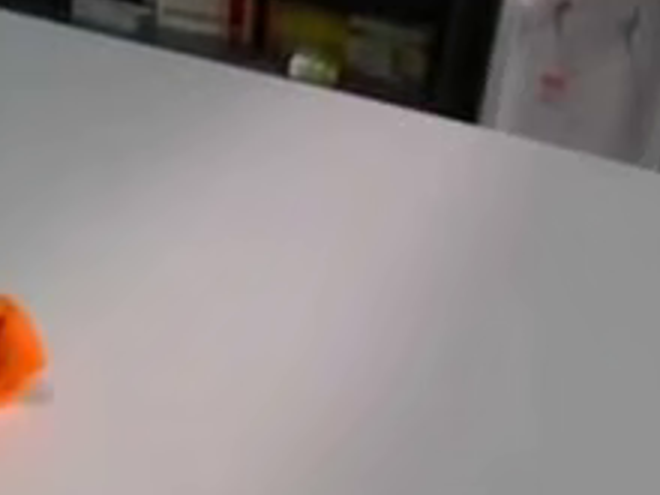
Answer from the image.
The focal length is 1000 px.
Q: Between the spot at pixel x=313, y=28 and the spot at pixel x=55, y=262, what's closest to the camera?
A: The spot at pixel x=55, y=262.
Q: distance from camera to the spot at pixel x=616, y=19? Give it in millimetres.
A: 1493 millimetres.
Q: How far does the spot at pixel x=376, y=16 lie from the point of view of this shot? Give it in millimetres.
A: 1910 millimetres.
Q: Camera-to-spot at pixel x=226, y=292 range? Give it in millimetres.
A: 442 millimetres.
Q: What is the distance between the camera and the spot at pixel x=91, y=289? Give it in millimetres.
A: 431 millimetres.
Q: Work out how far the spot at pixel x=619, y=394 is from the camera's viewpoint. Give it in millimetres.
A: 405 millimetres.
